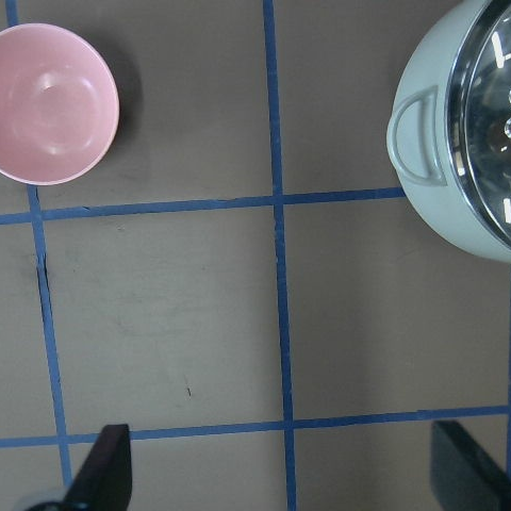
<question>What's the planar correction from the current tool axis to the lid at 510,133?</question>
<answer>0.226 m to the right, 0.137 m up</answer>
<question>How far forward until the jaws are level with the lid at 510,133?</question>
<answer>0.285 m</answer>
